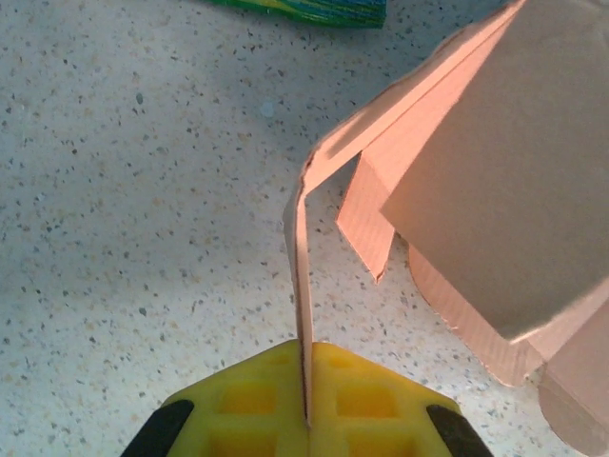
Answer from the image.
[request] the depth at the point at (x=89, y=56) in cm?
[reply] 18.4 cm from the camera.
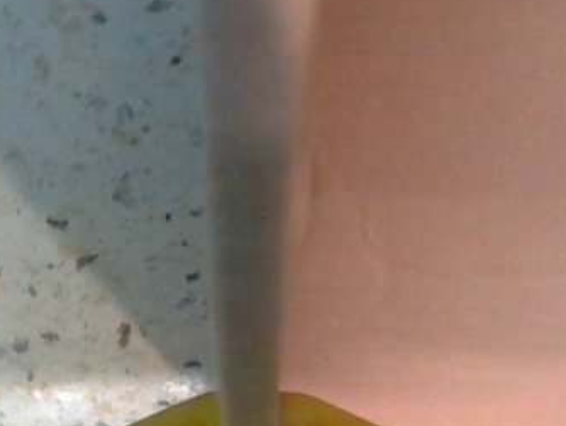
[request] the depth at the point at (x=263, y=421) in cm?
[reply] 8.1 cm from the camera.
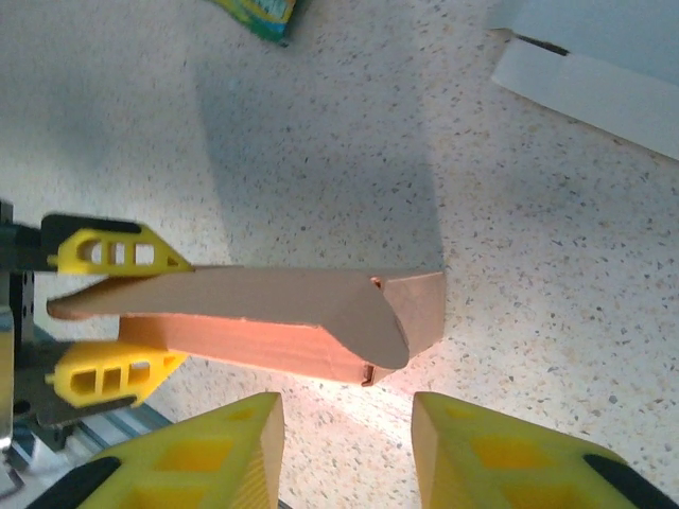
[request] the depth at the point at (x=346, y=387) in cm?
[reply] 27.1 cm from the camera.
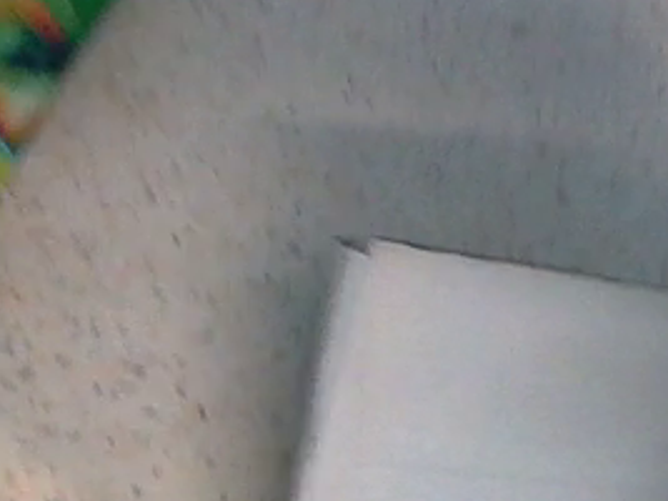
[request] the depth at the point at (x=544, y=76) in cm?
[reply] 34.8 cm from the camera.
